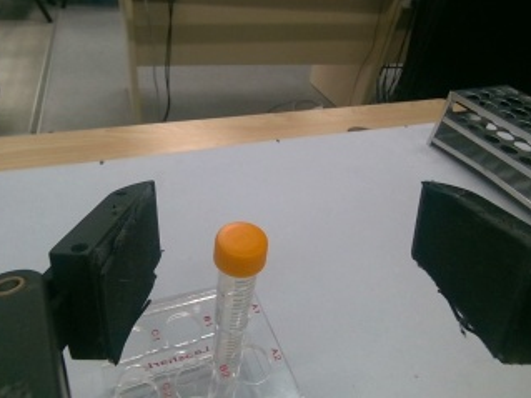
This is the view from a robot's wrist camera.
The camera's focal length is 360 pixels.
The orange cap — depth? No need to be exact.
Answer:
~14cm
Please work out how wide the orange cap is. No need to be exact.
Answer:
~2cm
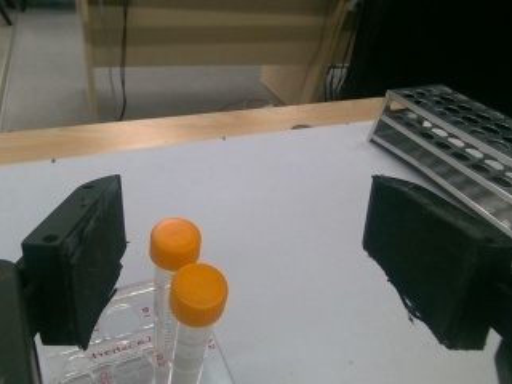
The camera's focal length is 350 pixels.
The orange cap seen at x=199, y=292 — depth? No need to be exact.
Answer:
~12cm
